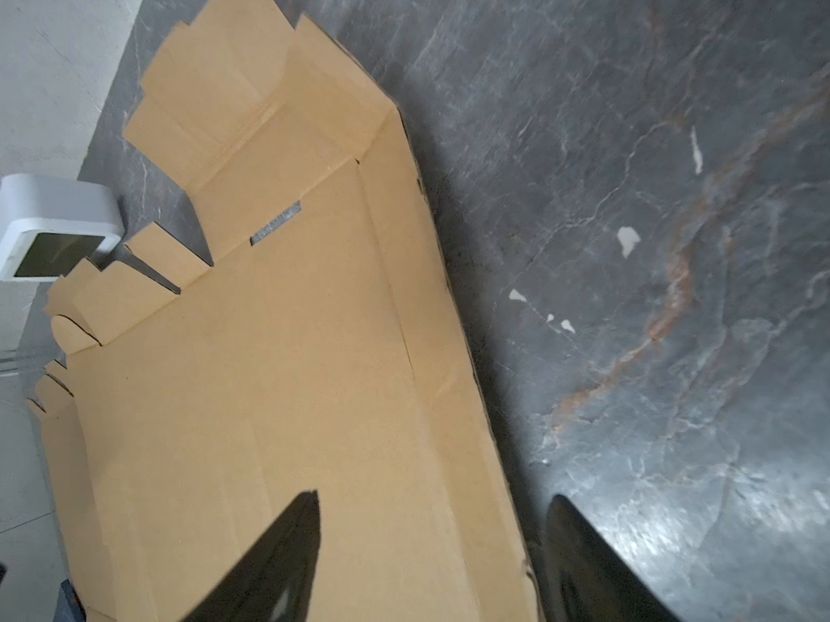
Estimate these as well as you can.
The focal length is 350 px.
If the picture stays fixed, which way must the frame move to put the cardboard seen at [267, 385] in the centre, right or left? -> Left.
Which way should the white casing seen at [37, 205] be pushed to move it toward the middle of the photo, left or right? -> Right.
